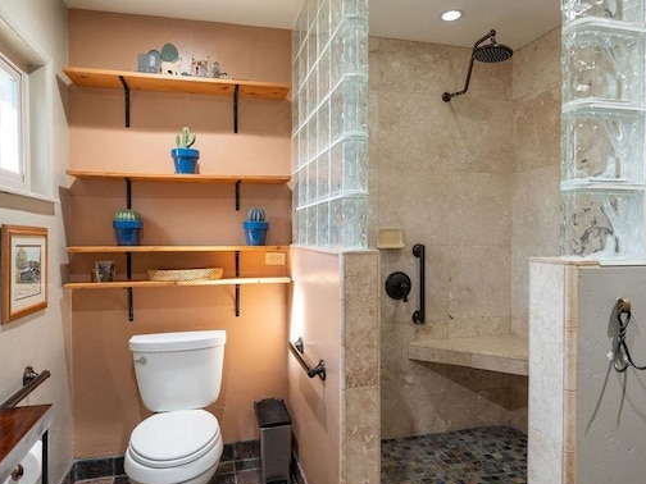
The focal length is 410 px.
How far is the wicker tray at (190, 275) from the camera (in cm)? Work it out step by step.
Edges: (148, 276), (223, 273)
Physical size ≈ 39.7 cm
Apparent size = sqrt((223 - 148)^2 + (276 - 273)^2) = 75 px
Depth = focal length * physical size / apparent size = 410 * 39.7 / 75 = 217.0 cm
